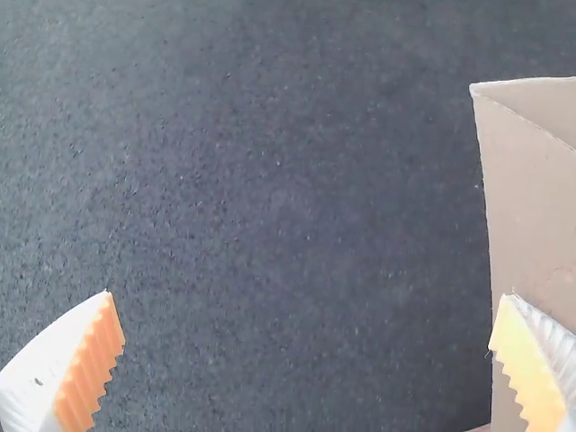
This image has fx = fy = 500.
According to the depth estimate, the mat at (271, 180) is 0.285 meters from the camera.
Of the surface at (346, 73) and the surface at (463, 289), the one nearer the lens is the surface at (463, 289).
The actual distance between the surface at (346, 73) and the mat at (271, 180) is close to 0.090 meters.
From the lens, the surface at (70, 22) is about 0.346 meters away.
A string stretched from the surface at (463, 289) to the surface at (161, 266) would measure 0.168 meters.
